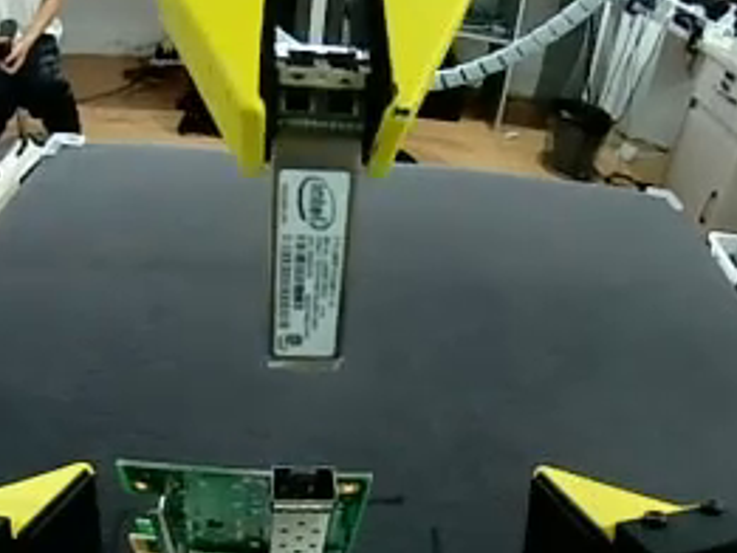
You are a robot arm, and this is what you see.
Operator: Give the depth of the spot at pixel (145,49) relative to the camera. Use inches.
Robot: 102.0 inches.
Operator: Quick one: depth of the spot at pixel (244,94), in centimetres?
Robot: 7.9 centimetres.
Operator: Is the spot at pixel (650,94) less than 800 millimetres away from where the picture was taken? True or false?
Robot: False.
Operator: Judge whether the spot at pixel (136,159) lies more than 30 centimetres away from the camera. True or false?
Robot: True.
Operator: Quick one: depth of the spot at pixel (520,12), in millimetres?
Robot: 2345 millimetres.
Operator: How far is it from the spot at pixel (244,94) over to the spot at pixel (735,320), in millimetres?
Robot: 532 millimetres.
